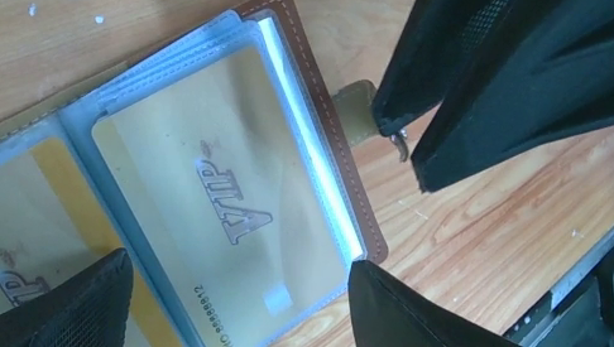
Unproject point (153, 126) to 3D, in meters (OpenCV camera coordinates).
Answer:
(-0.042, -0.013, 0.146)

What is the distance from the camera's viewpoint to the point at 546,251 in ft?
1.037

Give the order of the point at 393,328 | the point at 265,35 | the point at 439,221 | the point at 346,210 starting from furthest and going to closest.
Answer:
the point at 439,221 > the point at 346,210 > the point at 265,35 > the point at 393,328

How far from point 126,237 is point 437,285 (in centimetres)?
15.8

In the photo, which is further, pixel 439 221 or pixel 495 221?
pixel 495 221

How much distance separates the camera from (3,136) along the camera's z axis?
130mm

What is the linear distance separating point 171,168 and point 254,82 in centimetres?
3.6

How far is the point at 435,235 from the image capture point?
0.825 feet

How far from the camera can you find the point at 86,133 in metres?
0.137

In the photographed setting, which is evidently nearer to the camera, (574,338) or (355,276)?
(355,276)

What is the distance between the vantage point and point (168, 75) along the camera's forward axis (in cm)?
14.9

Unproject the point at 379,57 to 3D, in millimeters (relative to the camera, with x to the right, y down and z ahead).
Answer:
(28, -45, 222)

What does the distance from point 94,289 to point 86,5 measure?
0.267ft

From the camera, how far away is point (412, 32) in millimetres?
139

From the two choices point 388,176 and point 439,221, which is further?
point 439,221

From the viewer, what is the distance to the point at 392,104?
149mm

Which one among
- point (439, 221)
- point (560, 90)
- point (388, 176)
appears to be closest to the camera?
point (560, 90)

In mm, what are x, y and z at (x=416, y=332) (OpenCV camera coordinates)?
(18, 27, 94)

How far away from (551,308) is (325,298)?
195 mm

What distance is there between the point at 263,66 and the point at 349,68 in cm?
5.7

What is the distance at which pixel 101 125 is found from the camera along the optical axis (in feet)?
0.454

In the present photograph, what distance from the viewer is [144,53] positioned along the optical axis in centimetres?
15.8
